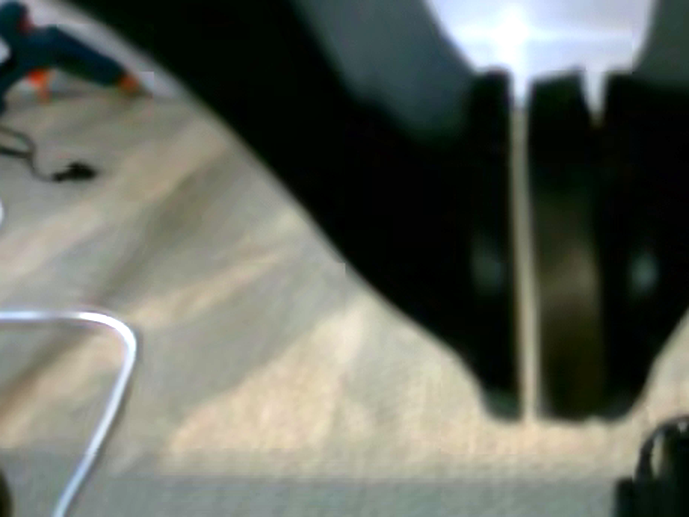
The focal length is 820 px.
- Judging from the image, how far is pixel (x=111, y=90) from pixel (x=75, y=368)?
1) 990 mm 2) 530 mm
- 2)
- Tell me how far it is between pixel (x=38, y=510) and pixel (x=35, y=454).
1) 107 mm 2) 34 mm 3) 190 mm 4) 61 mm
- 4)
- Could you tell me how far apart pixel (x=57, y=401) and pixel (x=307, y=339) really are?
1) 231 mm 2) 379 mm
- 1)
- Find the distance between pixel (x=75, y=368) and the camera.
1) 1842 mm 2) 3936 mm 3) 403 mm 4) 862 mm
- 4)
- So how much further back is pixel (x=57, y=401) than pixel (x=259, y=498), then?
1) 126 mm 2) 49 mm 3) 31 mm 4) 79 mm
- 1)
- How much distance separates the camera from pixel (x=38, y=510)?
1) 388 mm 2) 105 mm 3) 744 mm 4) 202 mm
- 3)
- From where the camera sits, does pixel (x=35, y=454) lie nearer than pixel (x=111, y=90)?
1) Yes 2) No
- 1)
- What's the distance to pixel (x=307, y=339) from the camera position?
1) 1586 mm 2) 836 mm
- 2)
